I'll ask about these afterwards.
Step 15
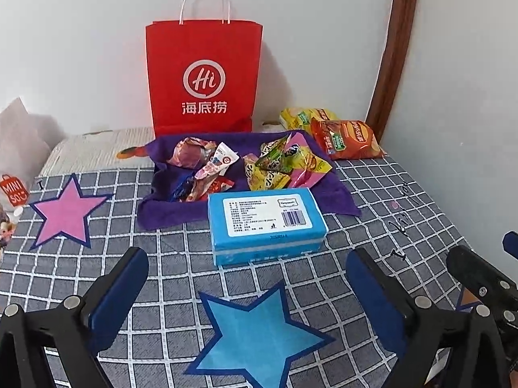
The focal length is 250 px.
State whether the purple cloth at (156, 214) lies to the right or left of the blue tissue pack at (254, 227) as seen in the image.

left

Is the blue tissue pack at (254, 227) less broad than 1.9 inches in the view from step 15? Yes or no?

no

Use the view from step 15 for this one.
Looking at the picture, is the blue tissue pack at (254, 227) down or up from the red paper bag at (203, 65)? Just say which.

down

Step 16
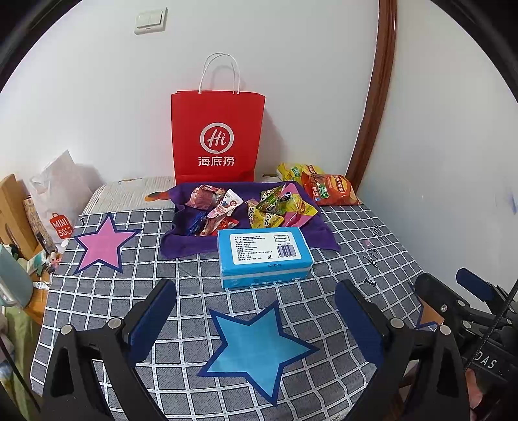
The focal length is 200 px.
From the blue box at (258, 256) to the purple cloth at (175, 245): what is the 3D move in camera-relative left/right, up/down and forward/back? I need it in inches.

left: 6.1 inches, up: 0.5 inches, forward: 1.4 inches

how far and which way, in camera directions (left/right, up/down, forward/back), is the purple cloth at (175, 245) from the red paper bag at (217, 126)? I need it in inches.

left: 2.3 inches, down: 10.9 inches, back: 3.2 inches

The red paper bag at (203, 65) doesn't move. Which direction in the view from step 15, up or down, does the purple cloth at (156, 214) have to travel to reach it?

up

